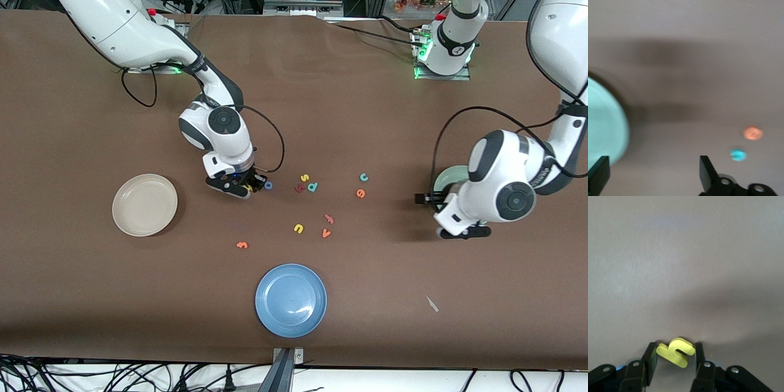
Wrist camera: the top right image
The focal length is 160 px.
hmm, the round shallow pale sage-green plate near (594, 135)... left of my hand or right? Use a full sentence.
To bring the tool in line with the round shallow pale sage-green plate near (594, 135), nudge it left.

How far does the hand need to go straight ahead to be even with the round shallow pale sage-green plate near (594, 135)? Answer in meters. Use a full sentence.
In the pointing direction, the distance still to close between the jaws and the round shallow pale sage-green plate near (594, 135) is 0.109 m.

